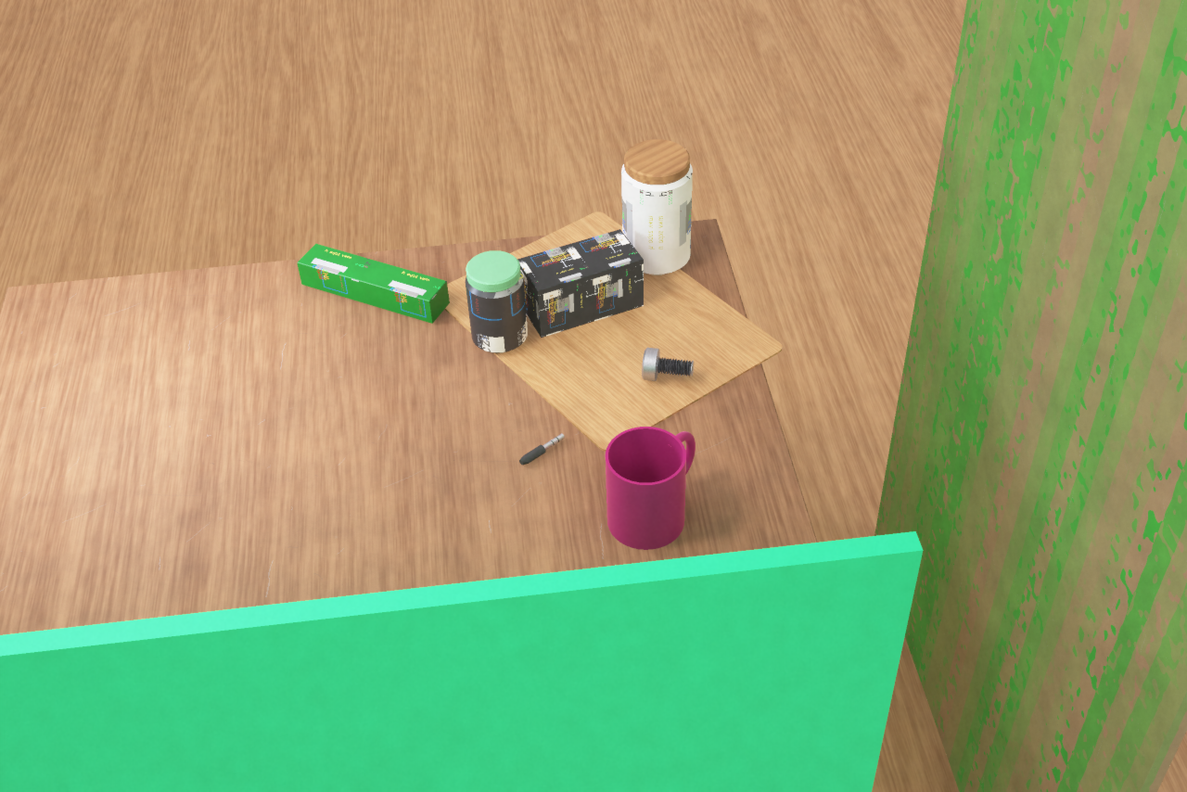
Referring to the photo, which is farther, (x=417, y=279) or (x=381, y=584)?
(x=417, y=279)

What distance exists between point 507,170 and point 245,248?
2.054 feet

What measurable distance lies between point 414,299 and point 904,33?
2344mm

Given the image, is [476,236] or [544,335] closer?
[544,335]

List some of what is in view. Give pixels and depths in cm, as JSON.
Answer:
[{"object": "bolt", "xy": [663, 365], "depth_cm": 158.7}, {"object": "mug", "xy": [651, 503], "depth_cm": 137.4}]

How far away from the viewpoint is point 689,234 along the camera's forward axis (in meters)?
1.726

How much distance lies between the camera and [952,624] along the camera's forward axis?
6.472 feet

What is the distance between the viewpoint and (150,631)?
1.060 m

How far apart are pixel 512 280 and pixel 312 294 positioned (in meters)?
0.307

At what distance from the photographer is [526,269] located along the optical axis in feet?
5.380

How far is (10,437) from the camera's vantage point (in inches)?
61.76

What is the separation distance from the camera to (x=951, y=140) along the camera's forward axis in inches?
69.60

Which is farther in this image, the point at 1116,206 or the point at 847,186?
the point at 847,186

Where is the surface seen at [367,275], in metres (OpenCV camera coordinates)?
(-0.278, -0.148, 1.699)

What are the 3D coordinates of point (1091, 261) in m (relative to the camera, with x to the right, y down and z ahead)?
(0.504, -0.137, 1.400)

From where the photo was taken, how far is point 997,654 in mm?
1800

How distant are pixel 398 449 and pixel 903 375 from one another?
881mm

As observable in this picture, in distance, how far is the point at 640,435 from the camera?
1.418m
